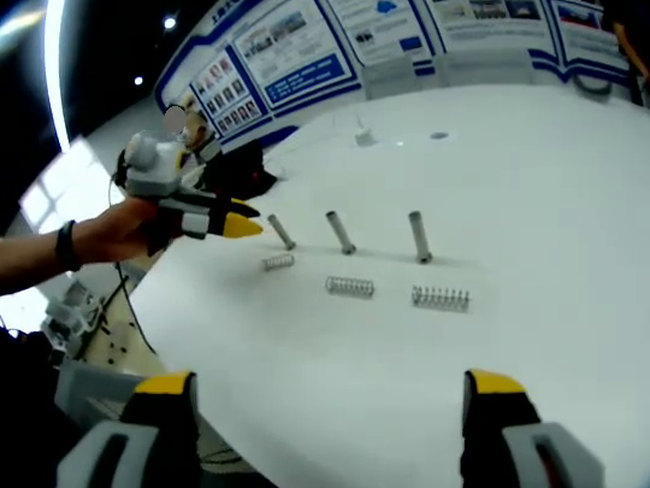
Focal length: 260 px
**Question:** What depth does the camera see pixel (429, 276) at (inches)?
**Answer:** Maybe 8.9 inches.

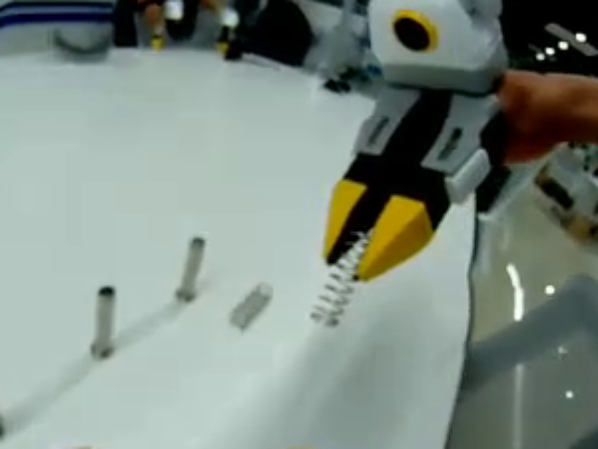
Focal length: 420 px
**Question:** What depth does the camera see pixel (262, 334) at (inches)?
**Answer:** Maybe 13.3 inches.

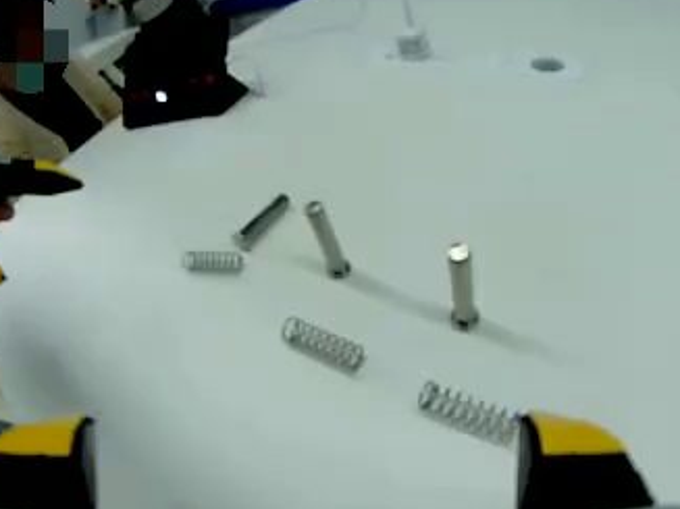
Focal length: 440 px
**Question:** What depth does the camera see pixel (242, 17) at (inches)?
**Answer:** Maybe 114.8 inches.

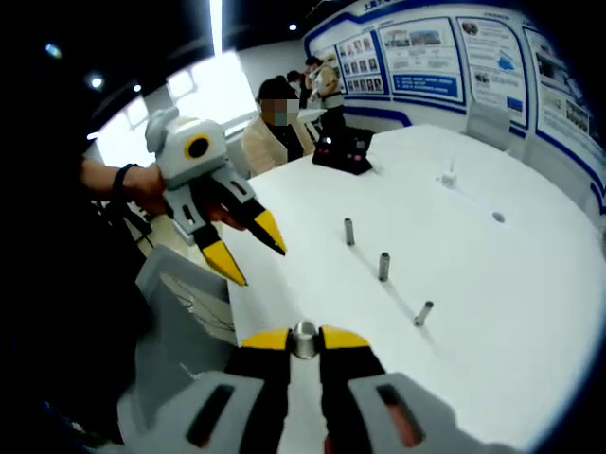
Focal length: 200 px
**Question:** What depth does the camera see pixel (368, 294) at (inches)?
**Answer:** Maybe 11.1 inches.

